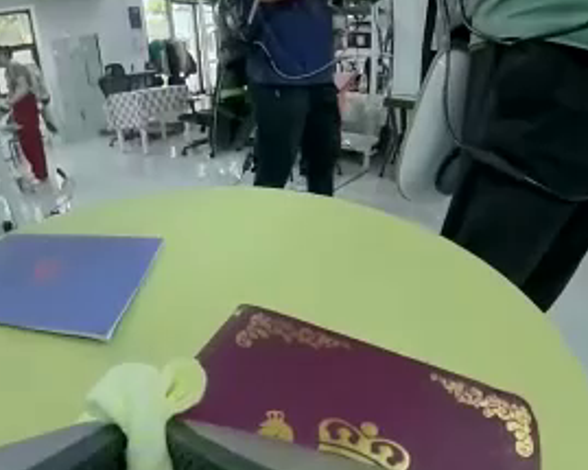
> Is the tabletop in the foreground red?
No, it isn't.
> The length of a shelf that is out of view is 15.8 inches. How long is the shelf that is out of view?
15.8 inches
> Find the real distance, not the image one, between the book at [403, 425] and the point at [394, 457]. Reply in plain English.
1.6 cm or so.
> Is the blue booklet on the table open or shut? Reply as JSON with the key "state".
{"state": "shut"}
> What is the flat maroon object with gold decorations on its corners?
It looks like a book or folder with a maroon cover.
